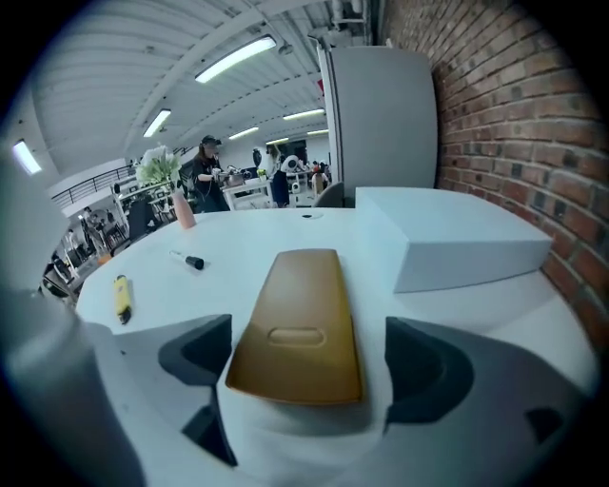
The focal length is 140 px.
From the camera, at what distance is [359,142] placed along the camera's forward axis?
59.0 centimetres

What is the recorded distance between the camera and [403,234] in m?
0.101

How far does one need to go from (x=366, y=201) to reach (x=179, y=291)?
308mm

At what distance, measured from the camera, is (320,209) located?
0.391 meters

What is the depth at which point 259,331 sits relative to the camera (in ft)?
0.263

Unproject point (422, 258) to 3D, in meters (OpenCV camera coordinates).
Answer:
(0.094, 0.009, 0.098)

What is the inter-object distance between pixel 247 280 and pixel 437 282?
205mm

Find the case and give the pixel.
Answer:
(299,323)

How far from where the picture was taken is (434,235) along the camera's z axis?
9.6 cm

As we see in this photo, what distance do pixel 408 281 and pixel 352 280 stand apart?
0.057m

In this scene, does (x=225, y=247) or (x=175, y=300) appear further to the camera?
(x=225, y=247)

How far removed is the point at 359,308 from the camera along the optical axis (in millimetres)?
119

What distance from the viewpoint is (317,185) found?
386.0 centimetres

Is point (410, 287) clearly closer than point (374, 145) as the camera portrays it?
Yes

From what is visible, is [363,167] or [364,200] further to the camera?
[363,167]

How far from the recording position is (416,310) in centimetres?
10.3

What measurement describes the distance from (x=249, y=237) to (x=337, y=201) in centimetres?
44.0

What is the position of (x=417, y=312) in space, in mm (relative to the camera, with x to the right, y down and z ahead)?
(99, 58, 102)
